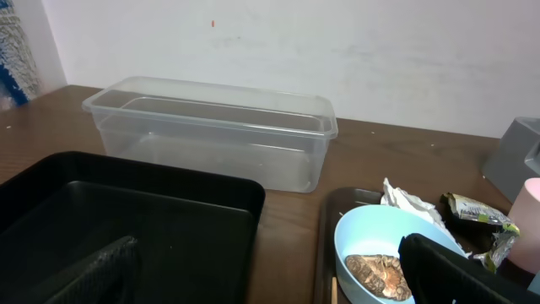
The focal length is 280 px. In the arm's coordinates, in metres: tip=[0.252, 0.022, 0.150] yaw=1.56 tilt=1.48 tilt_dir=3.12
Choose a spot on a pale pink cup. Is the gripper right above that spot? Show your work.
Pale pink cup: at (524, 214)
Spot straight below the gripper: below the image
Gap right in the image: about 0.268 m
Gap up in the image: about 0.141 m
Image right, in the arm's axes = (cos(yaw), sin(yaw)) = (cos(1.56), sin(1.56)) = (0.011, 1.000)
Image up, in the arm's axes = (-sin(yaw), cos(yaw)) = (-1.000, 0.011)
Move = gap right * image right + gap up * image up = 0.268 * (0.011, 1.000) + 0.141 * (-1.000, 0.011) = (-0.138, 0.270) m
New position = tip + move = (0.252, 0.022) + (-0.138, 0.270) = (0.114, 0.292) m
Distance to move = sqrt((-0.138)^2 + 0.270^2) = 0.303 m
Lined up (within 0.02 m)? 0.303 >= 0.02, so no
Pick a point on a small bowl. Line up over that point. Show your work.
Small bowl: at (372, 228)
Spot straight below the gripper: below the image
Gap right in the image: about 0.124 m
Gap up in the image: about 0.147 m
Image right, in the arm's axes = (cos(yaw), sin(yaw)) = (cos(1.56), sin(1.56)) = (0.011, 1.000)
Image up, in the arm's axes = (-sin(yaw), cos(yaw)) = (-1.000, 0.011)
Move = gap right * image right + gap up * image up = 0.124 * (0.011, 1.000) + 0.147 * (-1.000, 0.011) = (-0.146, 0.126) m
New position = tip + move = (0.252, 0.022) + (-0.146, 0.126) = (0.106, 0.148) m
Distance to move = sqrt((-0.146)^2 + 0.126^2) = 0.193 m
Lined up to begin with (within 0.02 m)? 0.193 >= 0.02, so no
